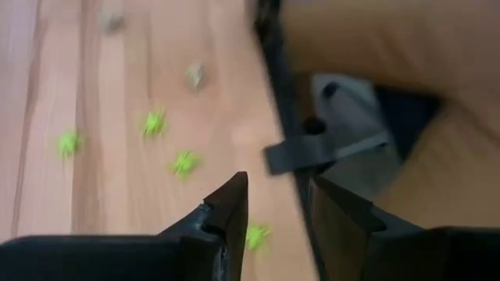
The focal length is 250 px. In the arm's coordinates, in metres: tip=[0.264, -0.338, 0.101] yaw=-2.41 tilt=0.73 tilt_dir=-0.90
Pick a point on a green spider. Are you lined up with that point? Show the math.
Green spider: pixel (256, 236)
Where the gripper would land if lowered straight down: (257, 213)
Error right in the picture ≈ -0.001 m
Error up in the picture ≈ -0.018 m
Picture right, in the arm's axes = (cos(yaw), sin(yaw)) = (cos(-2.41), sin(-2.41)) = (-0.744, -0.668)
Picture up, in the arm's axes = (-sin(yaw), cos(yaw)) = (0.668, -0.744)
Move = error right · picture right + error up · picture up = -0.001 · (-0.744, -0.668) + (-0.018) · (0.668, -0.744) = (-0.011, 0.014) m
Goal = tip + move = (0.264, -0.338) + (-0.011, 0.014) = (0.253, -0.324) m
Length of the move = √((-0.011)² + 0.014²) = 0.018 m
Lined up (within 0.02 m)? 0.018 < 0.02, so yes
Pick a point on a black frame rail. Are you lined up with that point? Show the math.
Black frame rail: pixel (283, 94)
Where the gripper would land if lowered straight down: (257, 213)
Error right in the picture ≈ 0.026 m
Error up in the picture ≈ 0.111 m
Picture right, in the arm's axes = (cos(yaw), sin(yaw)) = (cos(-2.41), sin(-2.41)) = (-0.744, -0.668)
Picture up, in the arm's axes = (-sin(yaw), cos(yaw)) = (0.668, -0.744)
Move = error right · picture right + error up · picture up = 0.026 · (-0.744, -0.668) + 0.111 · (0.668, -0.744) = (0.055, -0.100) m
Goal = tip + move = (0.264, -0.338) + (0.055, -0.100) = (0.319, -0.438) m
Length of the move = √(0.055² + (-0.100)²) = 0.114 m
Lined up (within 0.02 m)? 0.114 ≥ 0.02, so no
